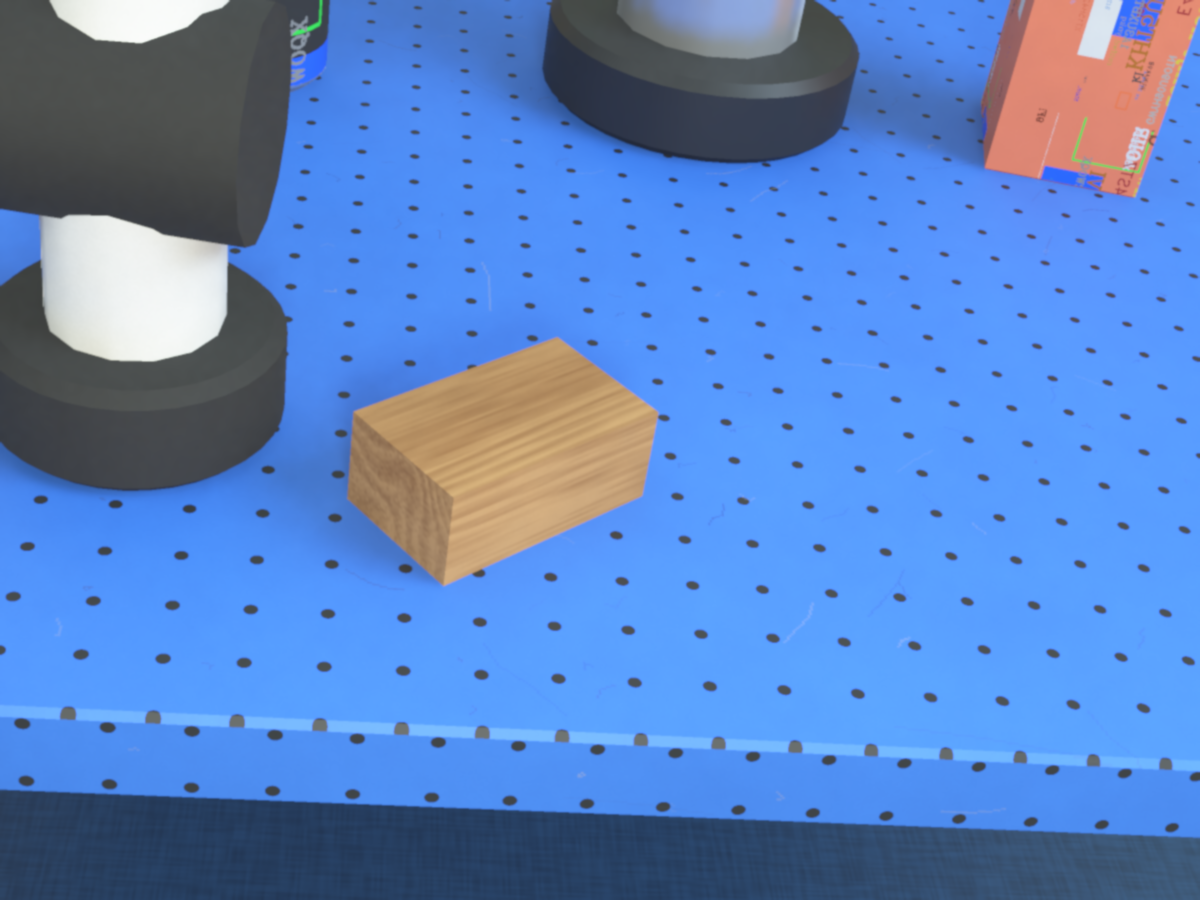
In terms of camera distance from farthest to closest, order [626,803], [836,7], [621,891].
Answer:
[621,891], [836,7], [626,803]

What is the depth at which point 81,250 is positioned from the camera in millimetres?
482

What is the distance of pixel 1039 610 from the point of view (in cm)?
52.4

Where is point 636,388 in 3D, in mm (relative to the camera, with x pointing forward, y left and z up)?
(588, -12, 20)

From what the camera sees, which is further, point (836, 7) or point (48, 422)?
point (836, 7)

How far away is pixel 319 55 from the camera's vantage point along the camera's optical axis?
72.5 cm

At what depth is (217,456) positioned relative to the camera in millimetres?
512

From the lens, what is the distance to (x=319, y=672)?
463 mm

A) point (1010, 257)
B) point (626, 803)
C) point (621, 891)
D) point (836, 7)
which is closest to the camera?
point (626, 803)

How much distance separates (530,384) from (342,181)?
18.4cm

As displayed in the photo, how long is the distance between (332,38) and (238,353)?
300 mm

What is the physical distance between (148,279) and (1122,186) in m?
0.437

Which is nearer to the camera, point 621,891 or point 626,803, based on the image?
point 626,803

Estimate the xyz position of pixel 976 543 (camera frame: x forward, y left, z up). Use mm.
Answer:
(546, -115, -28)

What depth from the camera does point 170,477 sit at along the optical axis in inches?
19.95

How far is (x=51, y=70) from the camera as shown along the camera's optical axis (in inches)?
17.69

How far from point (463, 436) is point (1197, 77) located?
1.729 feet

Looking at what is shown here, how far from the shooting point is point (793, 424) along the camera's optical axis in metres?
0.584

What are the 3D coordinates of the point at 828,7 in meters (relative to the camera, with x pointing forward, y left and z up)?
(0.878, -0.112, 0.217)

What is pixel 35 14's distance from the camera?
0.453 meters

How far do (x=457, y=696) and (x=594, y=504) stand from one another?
87mm
